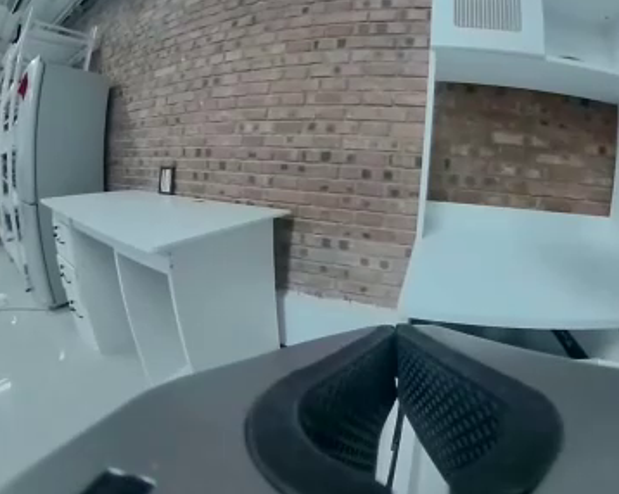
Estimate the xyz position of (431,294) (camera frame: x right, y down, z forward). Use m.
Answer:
(0.167, 0.072, 0.341)

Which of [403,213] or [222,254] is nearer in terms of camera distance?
[222,254]

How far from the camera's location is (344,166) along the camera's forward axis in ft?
3.277

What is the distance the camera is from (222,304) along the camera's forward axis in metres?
0.881

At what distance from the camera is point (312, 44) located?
0.923 metres

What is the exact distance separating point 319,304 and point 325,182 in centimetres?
54.3

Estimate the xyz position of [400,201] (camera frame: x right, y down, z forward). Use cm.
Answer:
(33.9, -17.3, 93.7)

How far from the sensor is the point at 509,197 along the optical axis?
0.742 m

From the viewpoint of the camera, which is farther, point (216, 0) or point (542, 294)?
point (216, 0)

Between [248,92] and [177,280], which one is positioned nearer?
[177,280]

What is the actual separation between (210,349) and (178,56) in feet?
4.865

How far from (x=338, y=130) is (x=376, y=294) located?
0.701 metres

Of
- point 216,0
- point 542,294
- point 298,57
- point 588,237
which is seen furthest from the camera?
point 216,0

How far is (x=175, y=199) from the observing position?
1.304 m

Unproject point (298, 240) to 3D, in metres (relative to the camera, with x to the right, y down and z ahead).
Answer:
(-0.050, -0.026, 1.178)

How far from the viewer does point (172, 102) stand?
1341 mm

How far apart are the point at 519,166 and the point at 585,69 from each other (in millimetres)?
417

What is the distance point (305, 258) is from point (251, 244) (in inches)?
11.56

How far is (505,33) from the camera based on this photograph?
38.4 cm

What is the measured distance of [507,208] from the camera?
2.320 feet

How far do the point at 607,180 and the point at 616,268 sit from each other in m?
0.518

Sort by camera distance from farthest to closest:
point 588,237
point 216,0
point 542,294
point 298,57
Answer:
1. point 216,0
2. point 298,57
3. point 588,237
4. point 542,294

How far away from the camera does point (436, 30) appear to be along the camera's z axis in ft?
1.524
